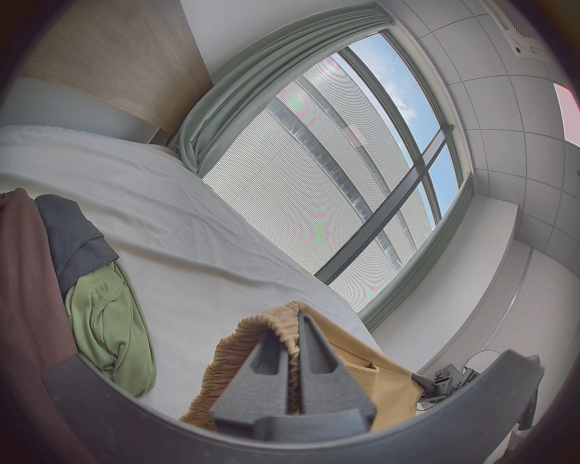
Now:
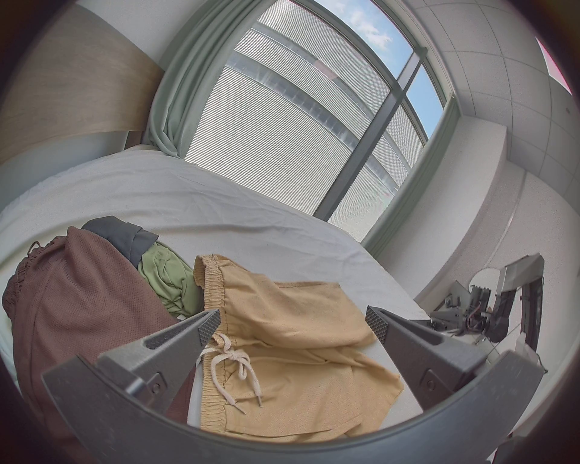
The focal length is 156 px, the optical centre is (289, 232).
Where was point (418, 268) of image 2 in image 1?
[412, 351]
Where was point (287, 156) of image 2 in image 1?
[303, 211]
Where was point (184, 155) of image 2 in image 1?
[202, 175]
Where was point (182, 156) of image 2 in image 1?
[200, 175]
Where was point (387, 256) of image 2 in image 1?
[383, 331]
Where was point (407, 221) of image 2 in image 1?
[407, 299]
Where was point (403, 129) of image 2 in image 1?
[417, 206]
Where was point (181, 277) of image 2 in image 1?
[120, 338]
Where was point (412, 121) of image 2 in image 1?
[429, 198]
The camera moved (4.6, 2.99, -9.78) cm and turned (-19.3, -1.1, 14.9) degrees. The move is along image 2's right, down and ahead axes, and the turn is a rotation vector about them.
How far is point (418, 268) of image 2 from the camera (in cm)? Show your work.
Same point in image 1: (412, 351)
Lens distortion: too large to triangulate
Depth ≈ 155.1 cm
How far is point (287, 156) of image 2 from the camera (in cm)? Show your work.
Same point in image 1: (303, 211)
Lens distortion: small
Corrected for the turn = (303, 211) rotated by (19.3, 1.1, -14.9) degrees = (294, 149)
Parallax in x = 294 − 287 = 7 px, too small to triangulate
Depth ≈ 120.8 cm
